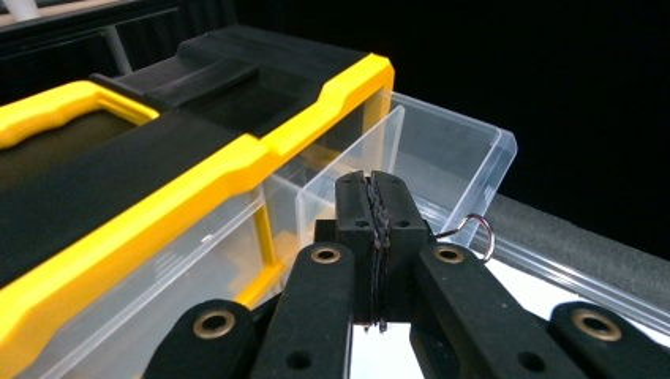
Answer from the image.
front-most of the point at x=155, y=90, the point at x=528, y=327: The point at x=528, y=327
the point at x=87, y=292 z distance from camera: 11 centimetres
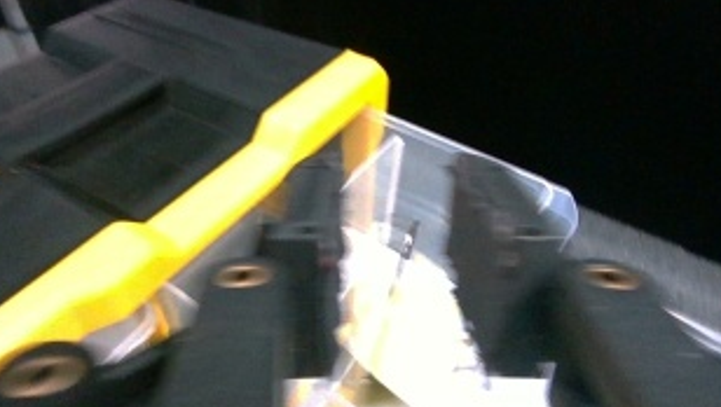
front-most of the point at x=715, y=195, the point at x=111, y=223: The point at x=111, y=223
the point at x=244, y=345 z distance from camera: 6 centimetres
